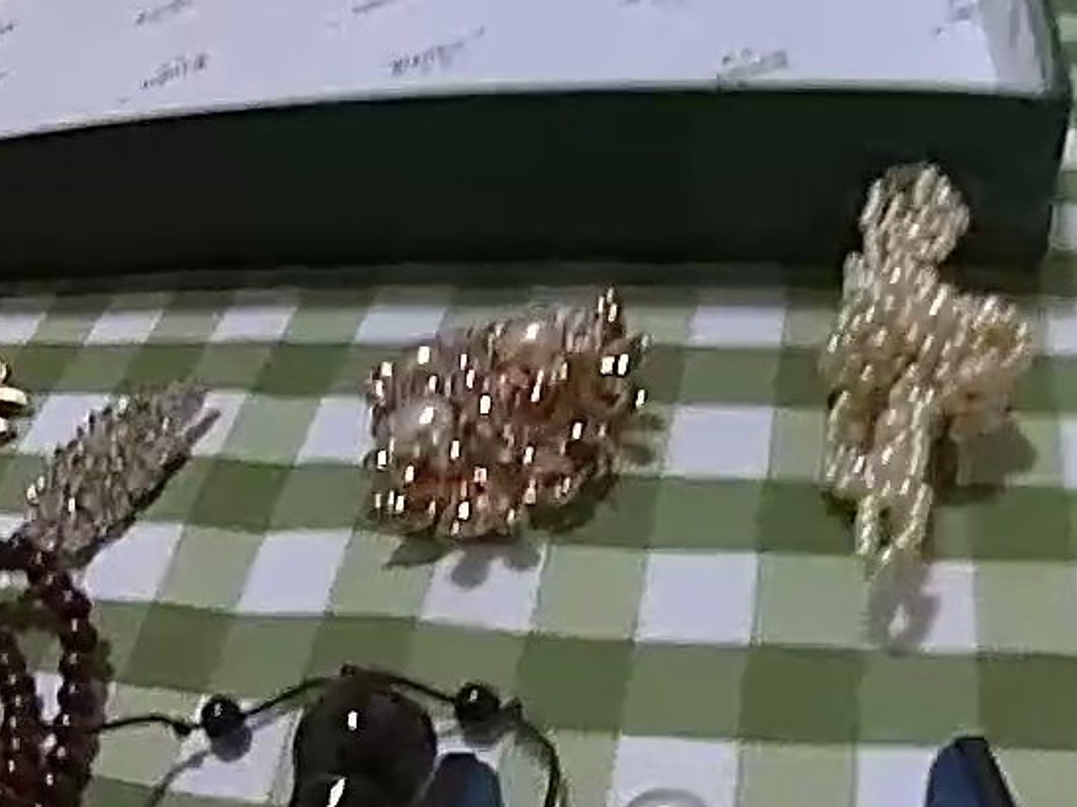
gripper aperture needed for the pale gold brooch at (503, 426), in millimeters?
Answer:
~41 mm
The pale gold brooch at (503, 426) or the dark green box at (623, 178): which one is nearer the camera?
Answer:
the pale gold brooch
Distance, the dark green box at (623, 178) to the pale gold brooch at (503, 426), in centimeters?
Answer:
~5.1 cm
